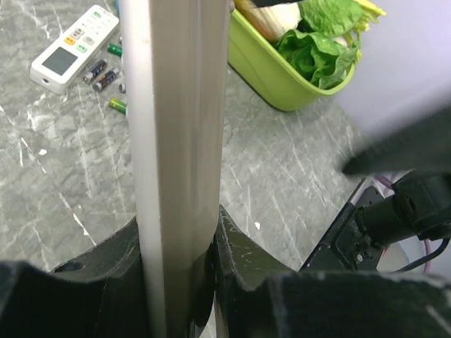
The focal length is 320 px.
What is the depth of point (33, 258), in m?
0.245
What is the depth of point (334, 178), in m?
0.525
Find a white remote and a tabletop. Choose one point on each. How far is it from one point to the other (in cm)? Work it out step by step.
White remote: at (75, 47), depth ≈ 34.7 cm
Tabletop: at (6, 178), depth ≈ 26.3 cm
Gap across the image ≈ 14.3 cm
Depth gap = 34.7 − 26.3 = 8.4 cm
Straight-line distance = √(gap across the image² + depth gap²) = √(14.3² + 8.4²) = 16.6 cm
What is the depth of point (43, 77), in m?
0.315
